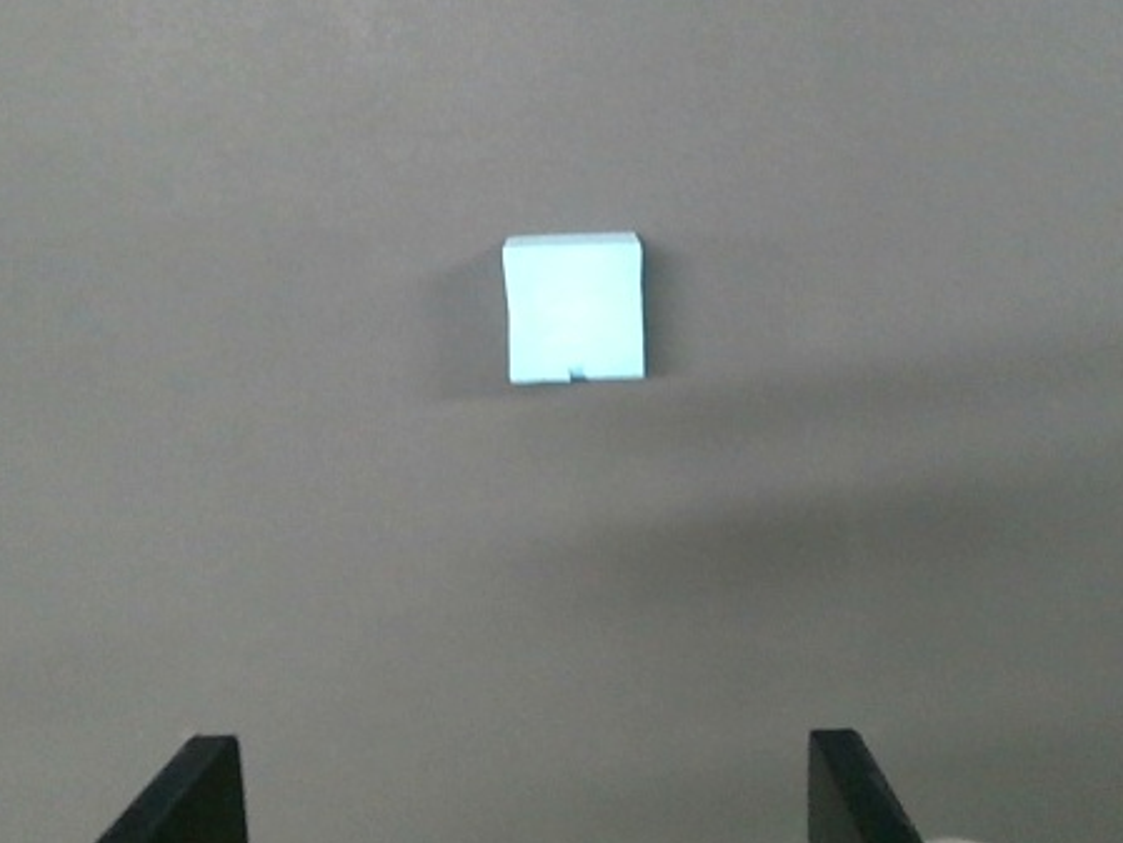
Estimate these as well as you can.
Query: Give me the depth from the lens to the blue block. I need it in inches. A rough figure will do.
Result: roughly 17 inches
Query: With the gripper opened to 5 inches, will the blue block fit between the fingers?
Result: yes
